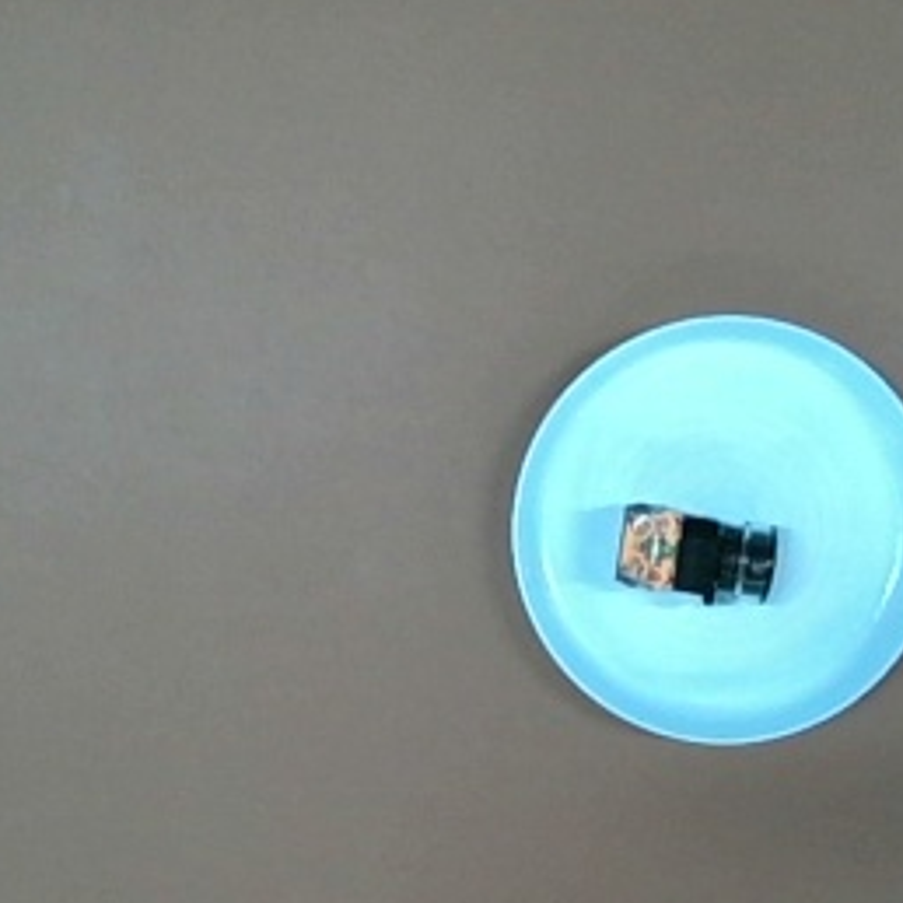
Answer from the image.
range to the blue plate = 59.9 centimeters.
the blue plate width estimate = 18.7 centimeters.
